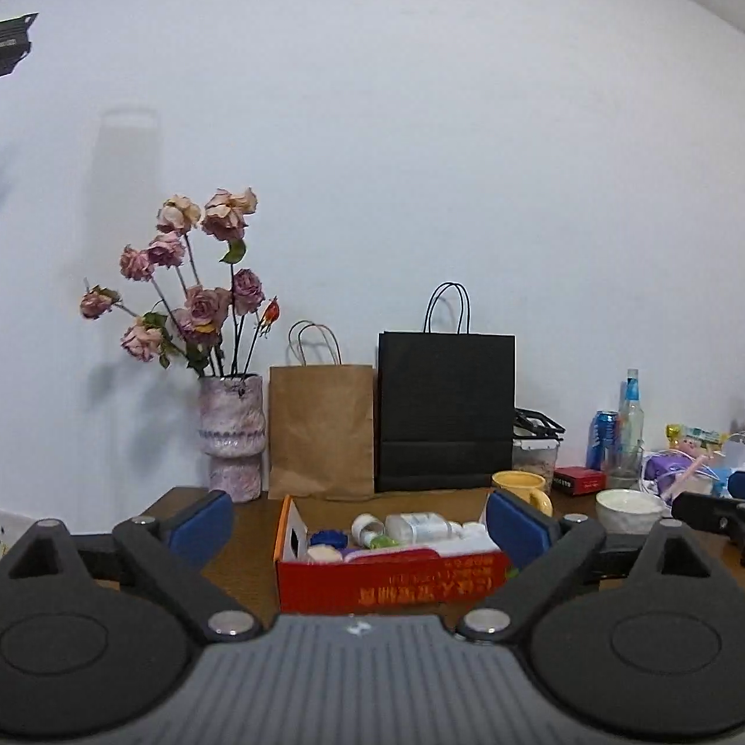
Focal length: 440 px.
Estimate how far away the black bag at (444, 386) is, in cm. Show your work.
Physical size ≈ 25.7 cm
Edges: (377, 385), (514, 388)
Size in pixels = √((514 − 377)² + (388 − 385)²) = 137 px
Depth = focal length × physical size ÷ size in pixels = 440 × 25.7 ÷ 137 = 82.5 cm
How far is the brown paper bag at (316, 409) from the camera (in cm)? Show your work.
Physical size ≈ 20.8 cm
Edges: (268, 409), (373, 409)
Size in pixels = 373 − 268 = 105 px
Depth = focal length × physical size ÷ size in pixels = 440 × 20.8 ÷ 105 = 87.2 cm
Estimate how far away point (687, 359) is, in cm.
90.6
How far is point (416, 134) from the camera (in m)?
0.85
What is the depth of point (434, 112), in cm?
84.9
